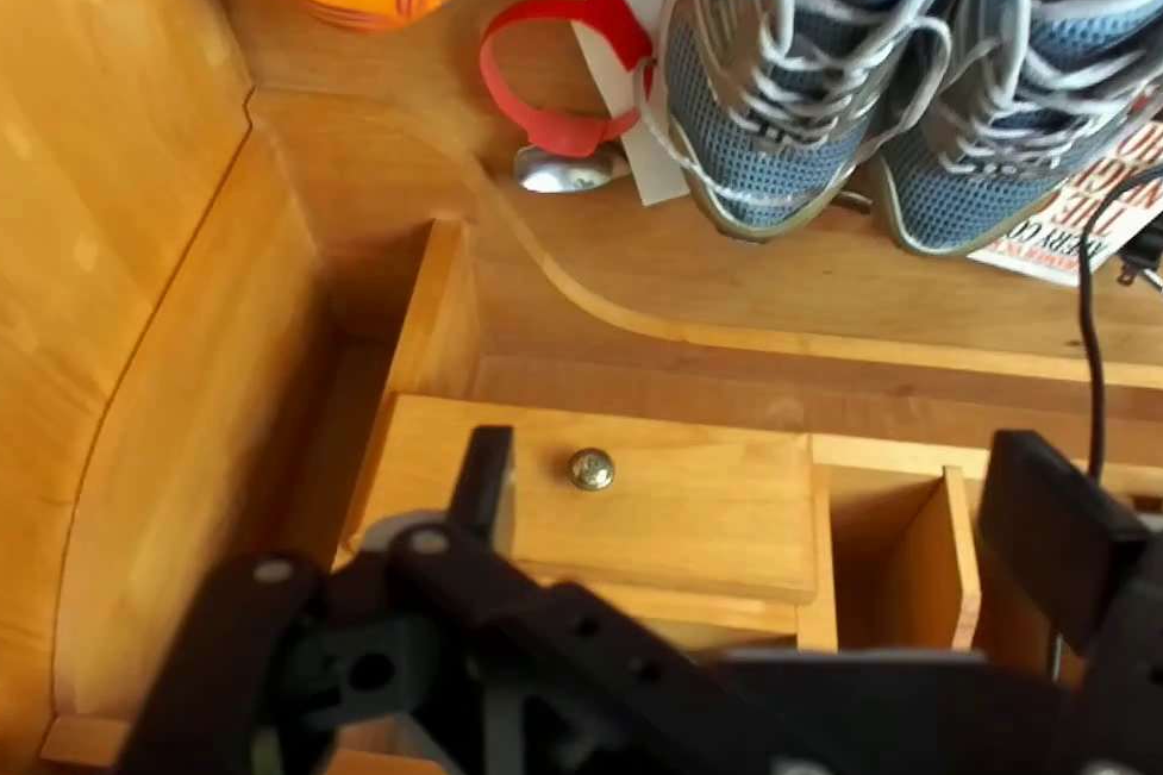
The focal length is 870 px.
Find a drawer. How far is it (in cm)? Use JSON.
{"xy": [694, 525], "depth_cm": 39.6}
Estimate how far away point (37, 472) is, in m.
0.343
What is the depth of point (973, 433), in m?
0.613
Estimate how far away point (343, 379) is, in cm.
63.3
